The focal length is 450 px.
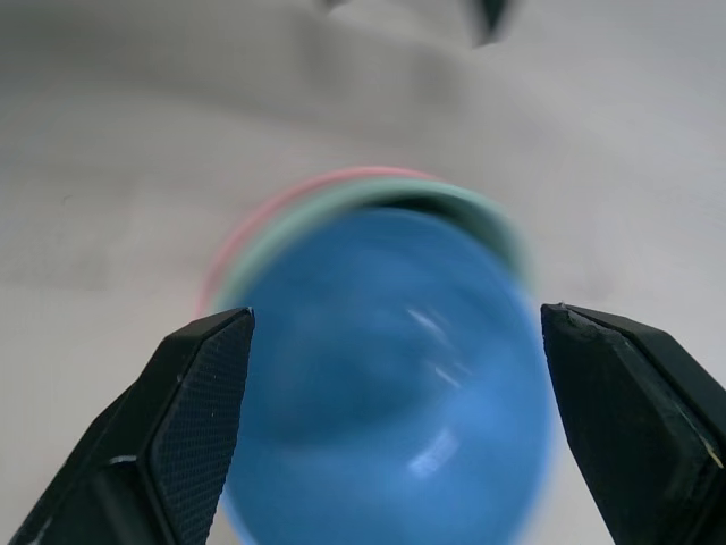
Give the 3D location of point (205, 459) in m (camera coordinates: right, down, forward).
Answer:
(-0.025, 0.031, 0.073)

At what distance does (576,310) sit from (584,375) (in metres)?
0.02

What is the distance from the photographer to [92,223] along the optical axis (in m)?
0.19

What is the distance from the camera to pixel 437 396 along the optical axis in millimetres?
192

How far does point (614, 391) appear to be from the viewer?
72 millimetres

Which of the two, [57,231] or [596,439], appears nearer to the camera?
[596,439]

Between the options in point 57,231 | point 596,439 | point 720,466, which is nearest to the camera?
point 720,466

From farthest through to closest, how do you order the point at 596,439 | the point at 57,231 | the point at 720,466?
the point at 57,231 → the point at 596,439 → the point at 720,466

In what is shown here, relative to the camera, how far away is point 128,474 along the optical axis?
57 mm

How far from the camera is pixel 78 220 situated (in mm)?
186

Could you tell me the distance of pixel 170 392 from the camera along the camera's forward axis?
0.06 meters

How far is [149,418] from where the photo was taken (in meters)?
0.06

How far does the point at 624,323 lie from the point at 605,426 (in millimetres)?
18

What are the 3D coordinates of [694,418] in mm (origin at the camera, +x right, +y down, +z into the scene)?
(46, 20, 61)

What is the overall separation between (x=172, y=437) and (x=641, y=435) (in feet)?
0.23

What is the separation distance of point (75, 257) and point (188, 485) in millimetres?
153

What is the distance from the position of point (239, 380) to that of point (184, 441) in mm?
29

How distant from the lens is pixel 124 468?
0.06m

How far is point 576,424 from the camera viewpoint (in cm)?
8.4

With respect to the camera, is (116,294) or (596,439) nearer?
(596,439)

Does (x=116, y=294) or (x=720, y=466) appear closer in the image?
(x=720, y=466)

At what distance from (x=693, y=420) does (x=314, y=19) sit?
0.856ft

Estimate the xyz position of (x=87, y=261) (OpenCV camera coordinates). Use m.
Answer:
(-0.112, -0.004, 0.185)
